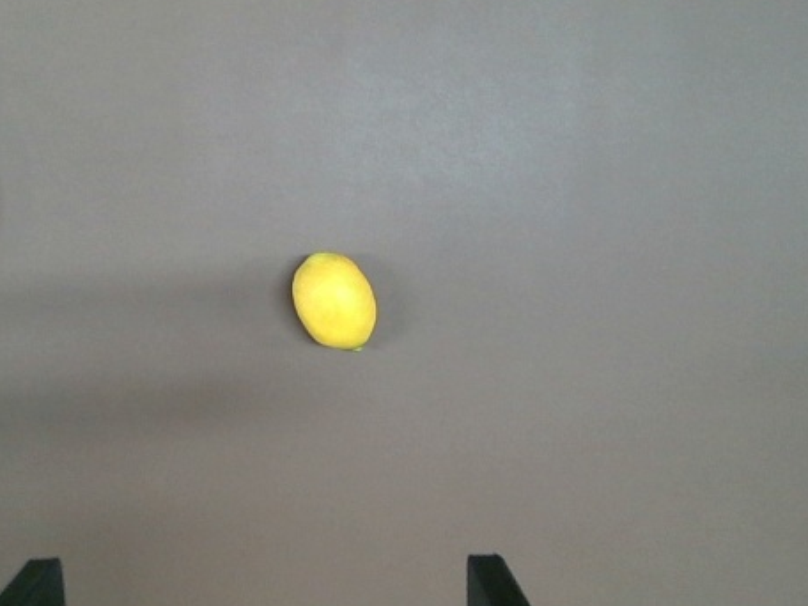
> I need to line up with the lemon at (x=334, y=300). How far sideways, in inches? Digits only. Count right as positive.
1.3
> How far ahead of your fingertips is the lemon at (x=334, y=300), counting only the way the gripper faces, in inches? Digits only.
15.7
